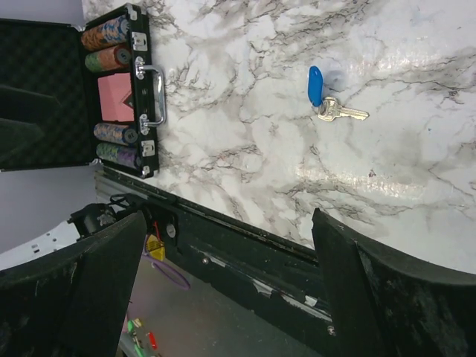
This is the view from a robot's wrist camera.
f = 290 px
Give the along-axis distance from the fingertip plane to the blue-headed key @ (316, 81). (Unit: centimetres)
18.2 centimetres
How much lateral travel brings the tool tip in line with the silver key @ (331, 109), in centimetres?
right by 10.4 centimetres
How far does the TCP still need to travel forward to reach the level of the silver key @ (331, 109), in centimetres?
17.5 centimetres
If the jaws kept going straight ahead, would they pass within 4 centimetres of the blue-headed key @ (316, 81)?
no
Estimate how much forward motion is left before the fingertips draw level with the case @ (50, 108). (Unit: centimetres)
18.1 centimetres
Must the jaws be moved left so they line up with the case?
yes
